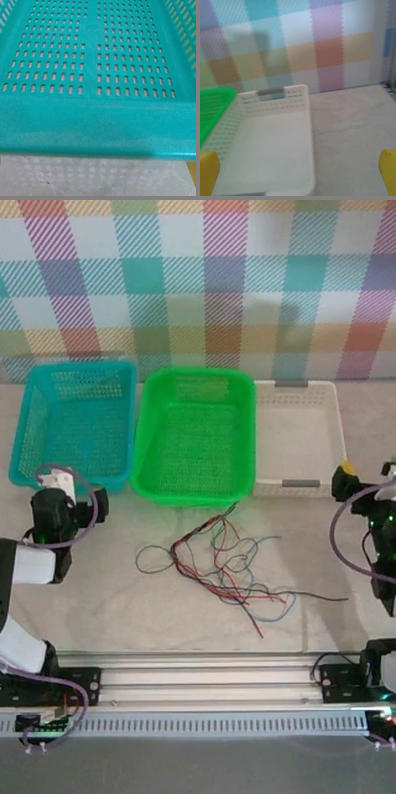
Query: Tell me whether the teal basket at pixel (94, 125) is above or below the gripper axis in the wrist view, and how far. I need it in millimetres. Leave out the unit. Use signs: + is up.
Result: 31
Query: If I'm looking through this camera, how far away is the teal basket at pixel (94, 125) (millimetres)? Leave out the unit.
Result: 65
